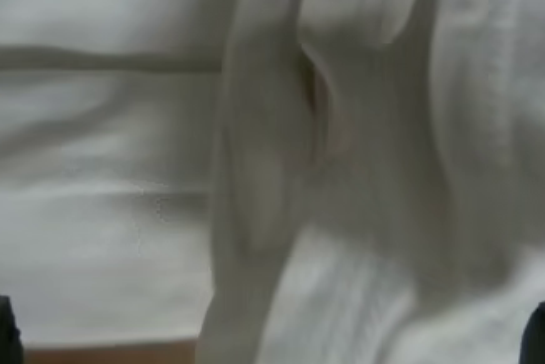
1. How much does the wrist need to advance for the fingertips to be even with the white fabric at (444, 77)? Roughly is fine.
2 in
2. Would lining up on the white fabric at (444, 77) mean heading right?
Yes
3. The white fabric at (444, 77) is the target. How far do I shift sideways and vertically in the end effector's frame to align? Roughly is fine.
2 in right and 1 in up
